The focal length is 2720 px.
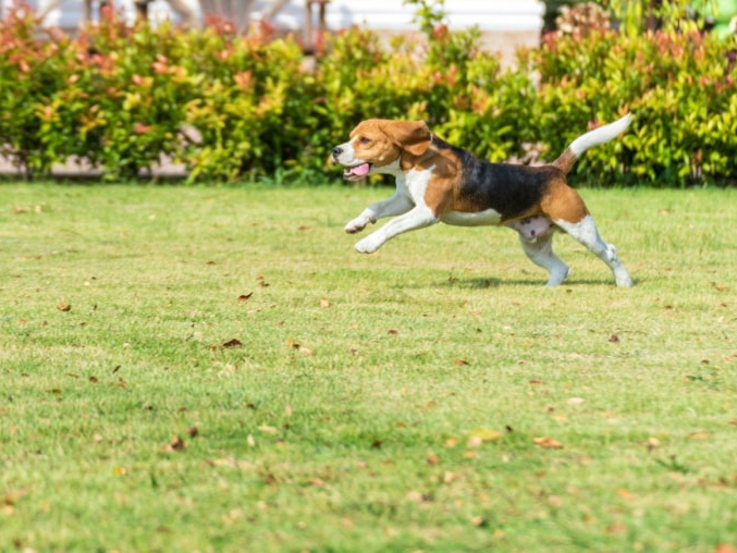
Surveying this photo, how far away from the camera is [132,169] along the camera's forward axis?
29779 millimetres

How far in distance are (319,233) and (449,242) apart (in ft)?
4.24

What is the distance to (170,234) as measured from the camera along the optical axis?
21.9 metres

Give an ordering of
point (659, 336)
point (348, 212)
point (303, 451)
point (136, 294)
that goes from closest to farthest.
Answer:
point (303, 451) → point (659, 336) → point (136, 294) → point (348, 212)

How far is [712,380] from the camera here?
11330mm

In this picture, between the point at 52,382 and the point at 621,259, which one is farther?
the point at 621,259

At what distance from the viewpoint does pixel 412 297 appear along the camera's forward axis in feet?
51.9

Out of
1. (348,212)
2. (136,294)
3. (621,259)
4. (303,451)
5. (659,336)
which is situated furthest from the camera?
(348,212)

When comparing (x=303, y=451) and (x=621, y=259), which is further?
(x=621, y=259)

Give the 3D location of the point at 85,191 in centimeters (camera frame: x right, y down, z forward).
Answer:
(-288, -87, 2768)

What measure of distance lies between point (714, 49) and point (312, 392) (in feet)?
58.9

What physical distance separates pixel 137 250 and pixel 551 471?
11621mm

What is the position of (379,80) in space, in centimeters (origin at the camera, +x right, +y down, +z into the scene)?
(11, -204, 2817)

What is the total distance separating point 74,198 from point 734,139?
22.1 ft

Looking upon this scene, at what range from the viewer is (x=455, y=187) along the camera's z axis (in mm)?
15907

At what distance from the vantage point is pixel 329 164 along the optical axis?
29.1 metres

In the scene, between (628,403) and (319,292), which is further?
(319,292)

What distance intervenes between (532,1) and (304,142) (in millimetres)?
17455

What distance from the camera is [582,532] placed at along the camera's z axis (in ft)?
24.7

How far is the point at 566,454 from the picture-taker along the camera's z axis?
9.09 meters

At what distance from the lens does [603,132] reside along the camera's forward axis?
16.4 meters

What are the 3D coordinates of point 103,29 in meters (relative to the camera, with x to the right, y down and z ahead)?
(-2.85, -2.66, 29.28)

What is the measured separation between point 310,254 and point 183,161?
9408 millimetres
